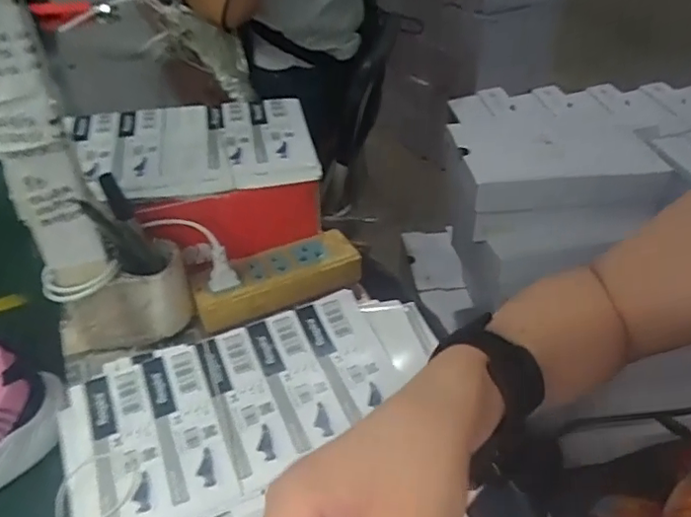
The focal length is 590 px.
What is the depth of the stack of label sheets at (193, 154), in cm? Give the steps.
Endpoints: (78, 160), (311, 140)
True size ≈ 22.4 cm
Size in pixels = sqrt((311 - 78)^2 + (160 - 140)^2) = 234 px
Depth = focal length * true size / size in pixels = 590 * 22.4 / 234 = 56.5 cm
